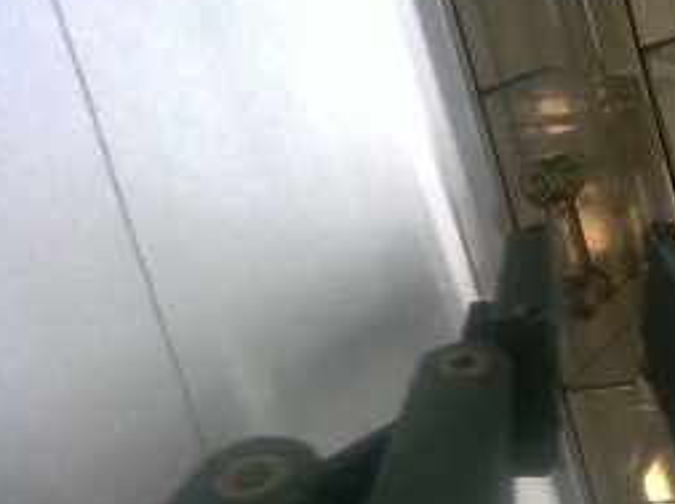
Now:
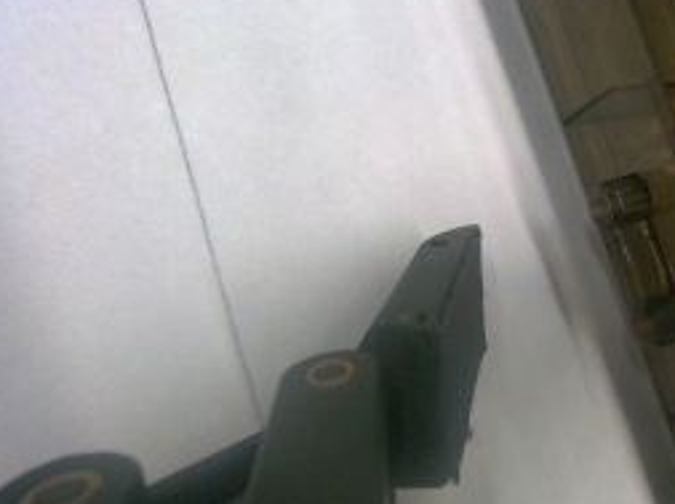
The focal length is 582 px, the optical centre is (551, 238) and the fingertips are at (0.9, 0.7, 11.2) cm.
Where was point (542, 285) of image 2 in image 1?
[459, 255]
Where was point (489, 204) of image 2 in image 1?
[414, 164]
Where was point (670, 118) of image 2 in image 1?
[595, 101]
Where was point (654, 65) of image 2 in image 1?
[590, 49]
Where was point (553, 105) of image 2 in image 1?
[466, 70]
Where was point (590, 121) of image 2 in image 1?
[512, 95]
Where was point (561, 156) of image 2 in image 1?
[469, 120]
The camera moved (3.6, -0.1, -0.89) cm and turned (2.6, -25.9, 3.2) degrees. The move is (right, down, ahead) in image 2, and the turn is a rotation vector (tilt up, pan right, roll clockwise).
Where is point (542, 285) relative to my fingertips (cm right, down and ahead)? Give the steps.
Match in image 1: (459, 255)
Lens distortion: small
Without the rotation = (459, 255) rotated by (-2.6, 25.9, -3.2) degrees = (730, 281)
Parallax in x = 730 - 542 = 188 px
Pixels from centre = 730 - 551 = 179 px
Depth = (focal length · move right - pixels from centre · move ahead) / parallax = (582 · 3.6 - 179 · (-0.89)) / 188 = (2095.2 - (-159.31)) / 188 = 2254.51 / 188 = 12.0 cm
Right of the camera = (x - centre x) · depth / focal length = (542 - 551) · 12.0 / 582 = -0.2 cm
Down from the camera = (y - centre y) · depth / focal length = (285 - 238) · 12.0 / 582 = 1.0 cm
From the fingertips = (right, down, depth) - fingertips = (-0.2, 1.0, 12.0) - (0.9, 0.7, 11.2) = (-1.1, 0.3, 0.8) cm
Would the fingertips close on that exact spot? maybe
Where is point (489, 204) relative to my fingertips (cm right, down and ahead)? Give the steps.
Match in image 1: (414, 164)
Lens distortion: small
Without the rotation = (414, 164) rotated by (-2.6, 25.9, -3.2) degrees = (678, 192)
Parallax in x = 678 - 489 = 189 px
Pixels from centre = 678 - 551 = 127 px
Depth = (focal length · move right - pixels from centre · move ahead) / parallax = (582 · 3.6 - 127 · (-0.89)) / 189 = (2095.2 - (-113.03)) / 189 = 2208.23 / 189 = 11.7 cm
Right of the camera = (x - centre x) · depth / focal length = (489 - 551) · 11.7 / 582 = -1.2 cm
Down from the camera = (y - centre y) · depth / focal length = (204 - 238) · 11.7 / 582 = -0.7 cm
From the fingertips = (right, down, depth) - fingertips = (-1.2, -0.7, 11.7) - (0.9, 0.7, 11.2) = (-2.1, -1.4, 0.5) cm
Would the fingertips close on that exact spot? maybe
